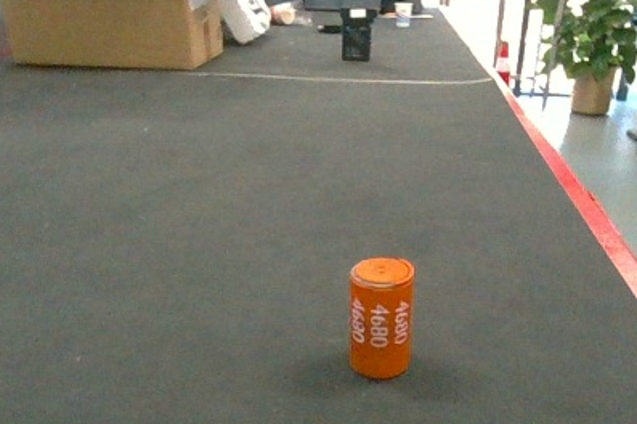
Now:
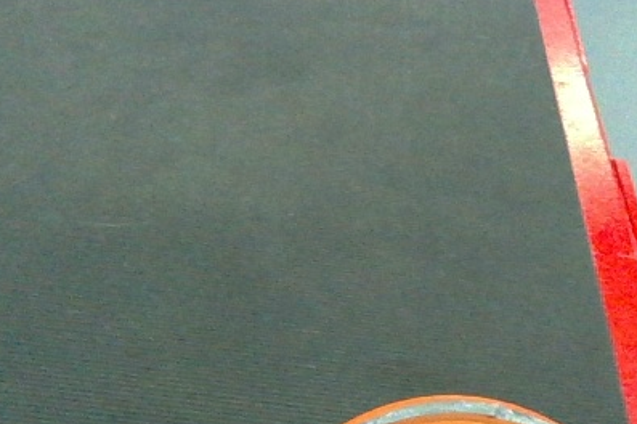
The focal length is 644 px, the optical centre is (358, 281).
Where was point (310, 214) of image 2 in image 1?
[470, 327]
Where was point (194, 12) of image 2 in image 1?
[340, 219]
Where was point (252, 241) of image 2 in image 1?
[439, 344]
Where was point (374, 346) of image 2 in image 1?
[541, 394]
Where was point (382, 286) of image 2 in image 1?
[533, 363]
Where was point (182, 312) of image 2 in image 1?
[411, 382]
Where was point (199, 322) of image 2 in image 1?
[424, 386]
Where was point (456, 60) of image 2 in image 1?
[530, 237]
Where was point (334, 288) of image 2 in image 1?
[503, 366]
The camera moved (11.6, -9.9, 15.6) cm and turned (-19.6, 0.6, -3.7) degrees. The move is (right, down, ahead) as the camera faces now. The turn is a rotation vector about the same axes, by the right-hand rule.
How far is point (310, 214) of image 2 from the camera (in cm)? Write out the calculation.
In image 1: (470, 327)
Lens distortion: small
With the camera's turn undone = (470, 327) rotated by (19.6, -0.6, 3.7) degrees = (471, 110)
Parallax in x = 471 - 310 = 161 px
Pixels from centre = 471 - 358 = 113 px
Depth = (focal length * move right - pixels from centre * move ahead) / parallax = (644 * 11.6 - 113 * 15.6) / 161 = (7470.4 - 1762.8) / 161 = 5707.6 / 161 = 35.5 cm
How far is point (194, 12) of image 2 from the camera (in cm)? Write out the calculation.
In image 1: (340, 219)
Lens distortion: small
With the camera's turn undone = (340, 219) rotated by (19.6, -0.6, 3.7) degrees = (343, -22)
Parallax in x = 343 - 194 = 149 px
Pixels from centre = 343 - 358 = -15 px
Depth = (focal length * move right - pixels from centre * move ahead) / parallax = (644 * 11.6 - (-15) * 15.6) / 149 = (7470.4 - (-234)) / 149 = 7704.4 / 149 = 51.7 cm
